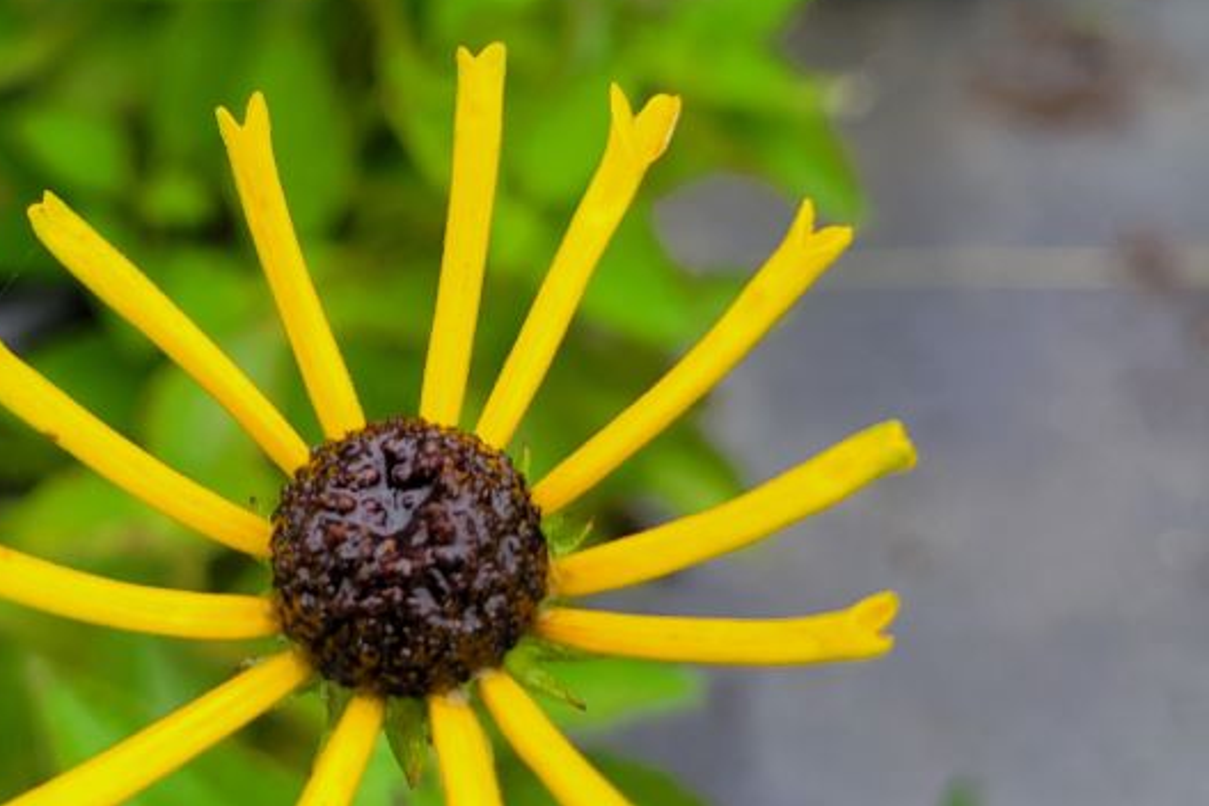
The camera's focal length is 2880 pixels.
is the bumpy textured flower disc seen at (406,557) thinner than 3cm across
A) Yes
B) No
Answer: A
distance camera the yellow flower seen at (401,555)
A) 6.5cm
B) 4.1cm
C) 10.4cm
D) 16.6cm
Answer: D
